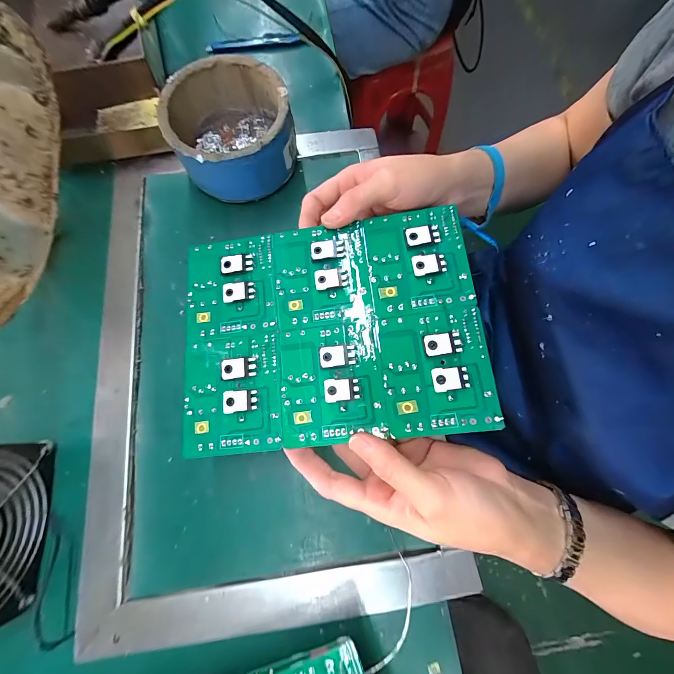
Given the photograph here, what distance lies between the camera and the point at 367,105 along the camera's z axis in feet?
3.054

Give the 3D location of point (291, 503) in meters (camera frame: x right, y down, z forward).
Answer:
(-0.038, 0.138, 0.260)

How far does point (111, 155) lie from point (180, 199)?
0.088 meters

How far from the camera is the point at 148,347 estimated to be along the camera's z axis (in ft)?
0.969

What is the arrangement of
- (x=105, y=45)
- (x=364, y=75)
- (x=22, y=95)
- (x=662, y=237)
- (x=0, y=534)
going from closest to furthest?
(x=662, y=237) → (x=0, y=534) → (x=22, y=95) → (x=105, y=45) → (x=364, y=75)

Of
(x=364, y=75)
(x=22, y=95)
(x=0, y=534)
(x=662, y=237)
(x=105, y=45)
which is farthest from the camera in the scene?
(x=364, y=75)

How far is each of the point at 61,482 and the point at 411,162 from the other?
382mm

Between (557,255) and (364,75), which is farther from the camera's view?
(364,75)

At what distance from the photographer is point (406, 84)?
0.912 metres

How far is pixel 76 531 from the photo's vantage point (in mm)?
248

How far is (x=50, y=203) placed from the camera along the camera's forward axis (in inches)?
12.38

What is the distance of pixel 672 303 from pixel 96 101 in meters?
0.511

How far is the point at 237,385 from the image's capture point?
0.228 m

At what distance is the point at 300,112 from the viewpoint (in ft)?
1.349

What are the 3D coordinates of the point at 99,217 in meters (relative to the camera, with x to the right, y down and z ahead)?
(-0.255, -0.128, 0.338)

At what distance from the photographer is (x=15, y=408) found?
0.275 metres

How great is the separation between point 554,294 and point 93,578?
1.315 ft

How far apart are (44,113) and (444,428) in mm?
414

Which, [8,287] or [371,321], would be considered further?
[8,287]

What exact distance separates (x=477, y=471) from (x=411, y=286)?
13.4 cm

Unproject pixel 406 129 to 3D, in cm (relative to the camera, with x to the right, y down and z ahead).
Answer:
(29.7, -88.8, 134.6)

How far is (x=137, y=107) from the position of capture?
1.119ft

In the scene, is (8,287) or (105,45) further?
(105,45)
